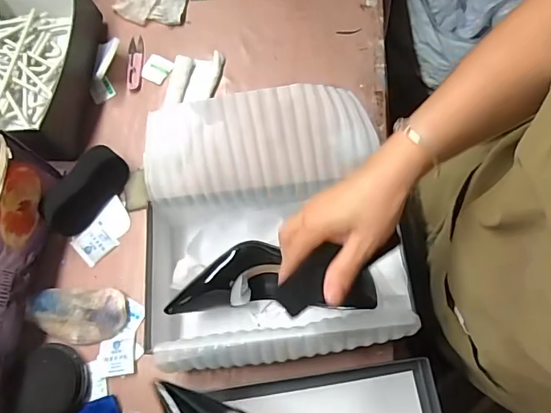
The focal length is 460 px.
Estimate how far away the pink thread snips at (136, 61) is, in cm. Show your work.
Endpoints: (137, 37), (133, 93)
Actual span ≈ 9.0 cm
Span in the image = √((137 - 133)² + (93 - 37)²) = 56 px
Depth = focal length × actual span / span in the image = 460 × 9.0 / 56 = 73.9 cm
